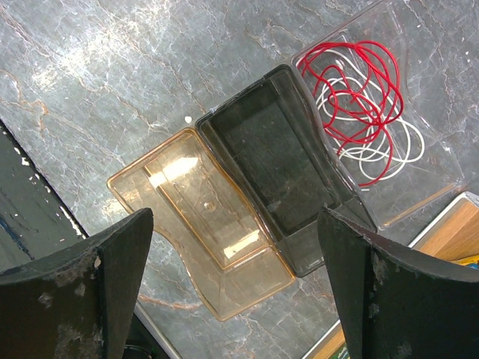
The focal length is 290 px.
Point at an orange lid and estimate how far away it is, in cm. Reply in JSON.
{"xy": [188, 203], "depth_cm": 29.6}
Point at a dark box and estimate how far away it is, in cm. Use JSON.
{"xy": [277, 165], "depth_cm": 29.1}
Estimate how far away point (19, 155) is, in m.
0.273
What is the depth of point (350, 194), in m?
0.294
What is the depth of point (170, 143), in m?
0.214
